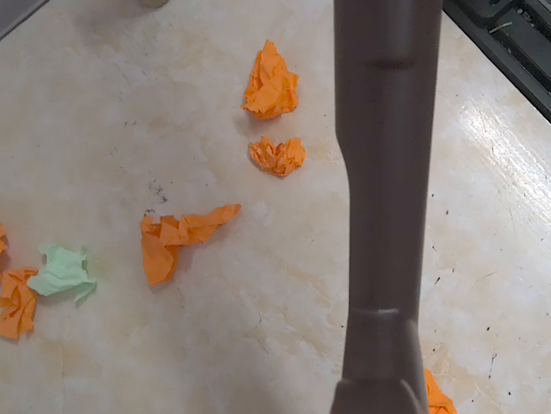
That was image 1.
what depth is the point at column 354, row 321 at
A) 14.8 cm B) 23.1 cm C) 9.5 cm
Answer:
C
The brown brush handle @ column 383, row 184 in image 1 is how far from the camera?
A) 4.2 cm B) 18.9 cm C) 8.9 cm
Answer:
C
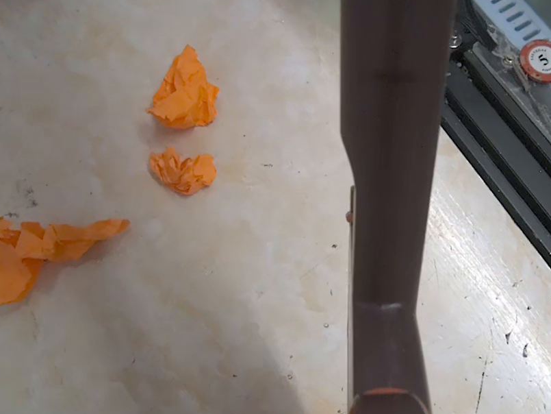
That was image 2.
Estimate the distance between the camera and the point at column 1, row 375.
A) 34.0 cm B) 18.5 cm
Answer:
A
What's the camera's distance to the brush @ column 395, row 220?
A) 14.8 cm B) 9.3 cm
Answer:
B
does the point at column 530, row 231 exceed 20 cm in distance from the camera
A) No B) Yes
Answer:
B
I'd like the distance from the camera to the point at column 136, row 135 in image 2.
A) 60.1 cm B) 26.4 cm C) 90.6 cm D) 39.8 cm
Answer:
D
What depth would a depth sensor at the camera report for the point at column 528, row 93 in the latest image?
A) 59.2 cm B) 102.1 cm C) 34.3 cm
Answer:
C
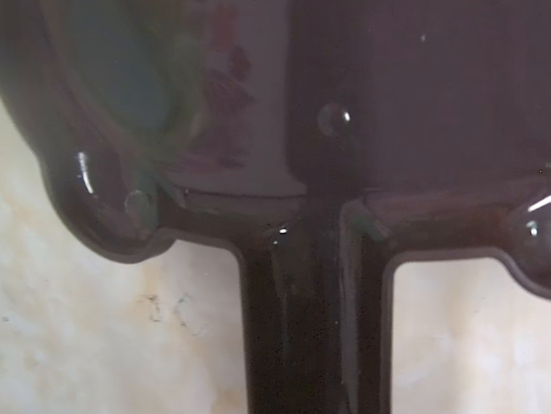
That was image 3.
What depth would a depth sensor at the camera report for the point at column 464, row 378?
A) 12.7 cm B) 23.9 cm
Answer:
A
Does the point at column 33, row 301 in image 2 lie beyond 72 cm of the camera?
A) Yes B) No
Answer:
B
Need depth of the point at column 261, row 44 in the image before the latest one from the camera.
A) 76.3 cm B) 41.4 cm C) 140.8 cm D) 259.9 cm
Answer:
B
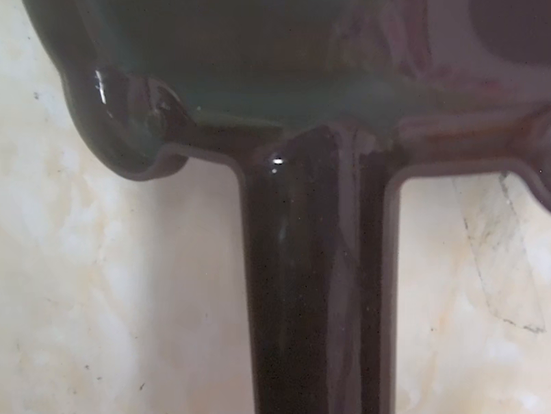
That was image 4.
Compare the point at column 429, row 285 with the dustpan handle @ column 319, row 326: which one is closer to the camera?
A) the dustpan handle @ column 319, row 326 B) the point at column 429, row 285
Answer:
A
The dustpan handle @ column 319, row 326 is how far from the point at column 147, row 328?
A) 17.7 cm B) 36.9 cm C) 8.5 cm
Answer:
C
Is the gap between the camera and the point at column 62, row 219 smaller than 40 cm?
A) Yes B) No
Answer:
A
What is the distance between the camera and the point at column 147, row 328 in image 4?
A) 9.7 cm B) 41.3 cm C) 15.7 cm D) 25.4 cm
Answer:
C
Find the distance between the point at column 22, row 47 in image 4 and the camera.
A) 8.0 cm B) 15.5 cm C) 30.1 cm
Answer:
B
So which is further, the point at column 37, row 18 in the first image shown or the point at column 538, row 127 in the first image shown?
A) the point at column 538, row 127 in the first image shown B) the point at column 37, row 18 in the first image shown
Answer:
B
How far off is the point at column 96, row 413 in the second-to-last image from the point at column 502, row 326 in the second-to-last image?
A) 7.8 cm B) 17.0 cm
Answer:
B
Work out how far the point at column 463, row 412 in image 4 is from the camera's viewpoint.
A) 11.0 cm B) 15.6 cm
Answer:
A
